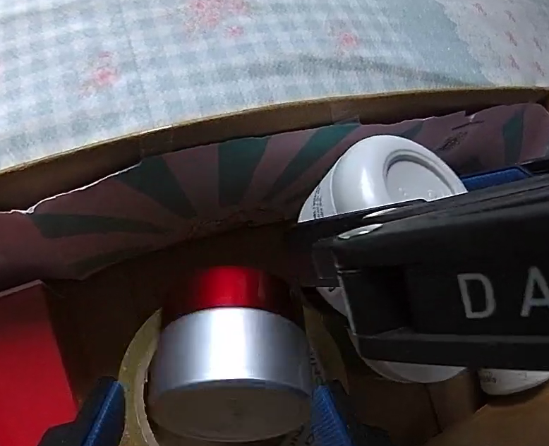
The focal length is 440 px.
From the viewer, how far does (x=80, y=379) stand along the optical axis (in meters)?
0.157

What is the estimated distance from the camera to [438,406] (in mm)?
216

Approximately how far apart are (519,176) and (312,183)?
0.090 meters

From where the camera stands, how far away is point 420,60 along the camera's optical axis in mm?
297

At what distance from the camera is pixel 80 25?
0.798 feet

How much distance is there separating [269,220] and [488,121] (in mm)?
123

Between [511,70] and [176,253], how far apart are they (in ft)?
1.076

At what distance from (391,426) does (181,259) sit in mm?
141

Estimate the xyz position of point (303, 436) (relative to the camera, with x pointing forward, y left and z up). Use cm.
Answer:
(15.1, -1.3, -8.0)

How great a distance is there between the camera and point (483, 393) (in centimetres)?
22.0

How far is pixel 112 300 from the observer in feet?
0.631

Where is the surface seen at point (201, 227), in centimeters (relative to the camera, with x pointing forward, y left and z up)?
(19.7, 3.3, -0.2)

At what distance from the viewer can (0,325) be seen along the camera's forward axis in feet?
0.469

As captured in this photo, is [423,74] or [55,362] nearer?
[55,362]

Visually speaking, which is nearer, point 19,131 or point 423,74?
point 19,131

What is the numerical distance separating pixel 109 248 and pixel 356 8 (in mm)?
253

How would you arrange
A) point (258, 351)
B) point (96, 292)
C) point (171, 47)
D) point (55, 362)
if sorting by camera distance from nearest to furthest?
point (258, 351)
point (55, 362)
point (96, 292)
point (171, 47)

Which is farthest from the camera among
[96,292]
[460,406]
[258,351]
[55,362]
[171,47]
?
[171,47]

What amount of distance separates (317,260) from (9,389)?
0.128 meters

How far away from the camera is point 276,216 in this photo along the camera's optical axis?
214 millimetres

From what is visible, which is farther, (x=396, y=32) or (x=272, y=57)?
(x=396, y=32)

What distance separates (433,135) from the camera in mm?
181

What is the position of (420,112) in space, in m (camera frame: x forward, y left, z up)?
(0.164, -0.059, 0.045)
